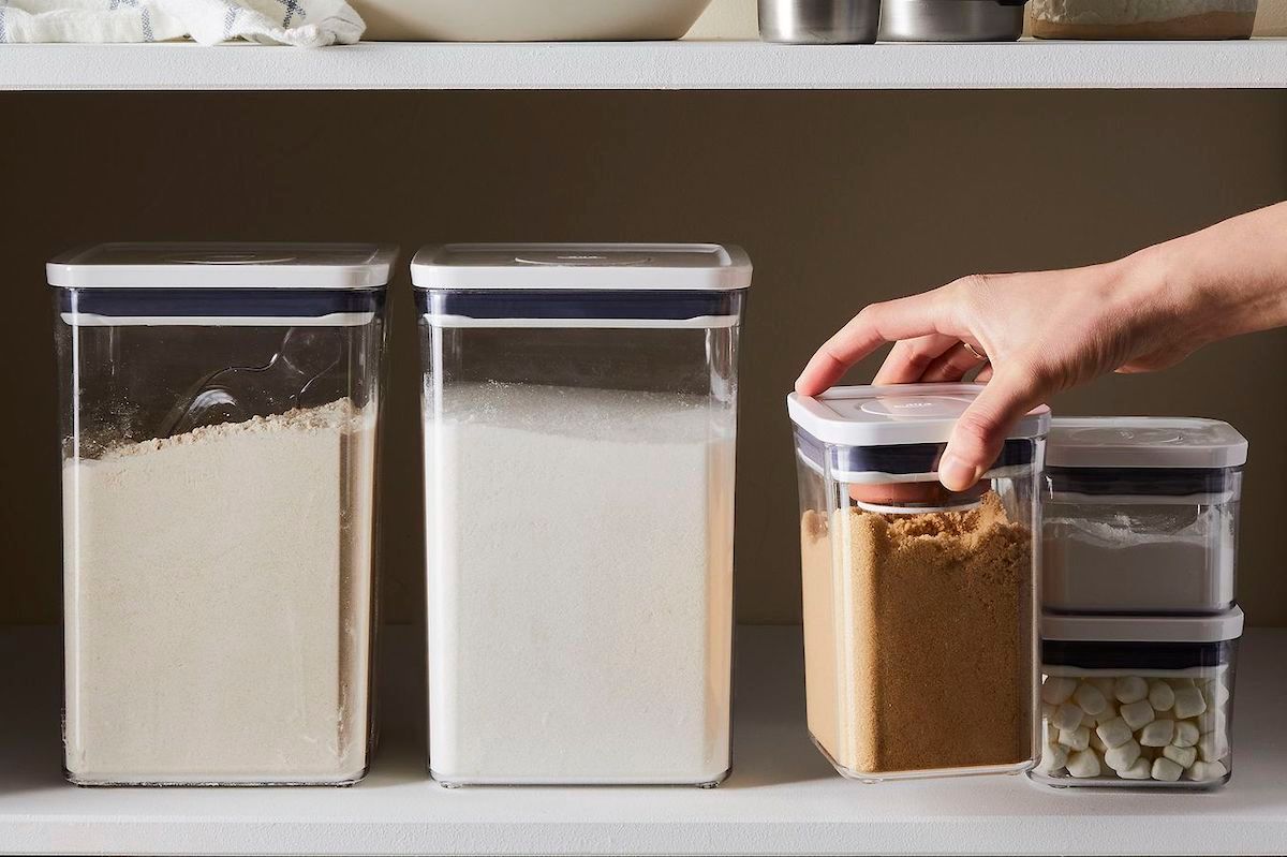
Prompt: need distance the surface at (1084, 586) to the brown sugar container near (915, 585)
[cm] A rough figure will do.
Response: ~11 centimeters

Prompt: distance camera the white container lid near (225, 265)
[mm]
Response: ~948 millimeters

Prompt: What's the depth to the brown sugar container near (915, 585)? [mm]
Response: ~924 millimeters

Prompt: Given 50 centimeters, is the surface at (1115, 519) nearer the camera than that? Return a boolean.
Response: false

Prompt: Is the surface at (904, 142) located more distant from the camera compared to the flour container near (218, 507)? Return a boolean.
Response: true

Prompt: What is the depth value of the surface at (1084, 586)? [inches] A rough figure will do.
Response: ~39 inches

